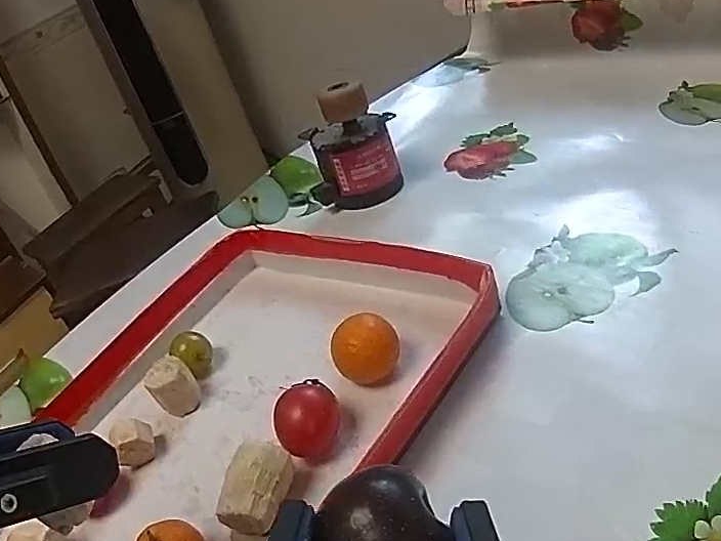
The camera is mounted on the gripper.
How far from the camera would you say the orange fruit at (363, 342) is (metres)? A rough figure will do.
0.31 metres.

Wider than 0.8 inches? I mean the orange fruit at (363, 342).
Yes.

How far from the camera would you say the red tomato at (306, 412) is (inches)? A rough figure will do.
11 inches.

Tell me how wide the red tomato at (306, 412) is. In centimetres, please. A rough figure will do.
3 centimetres.

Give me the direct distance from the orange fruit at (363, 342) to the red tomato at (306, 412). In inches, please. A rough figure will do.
2 inches.

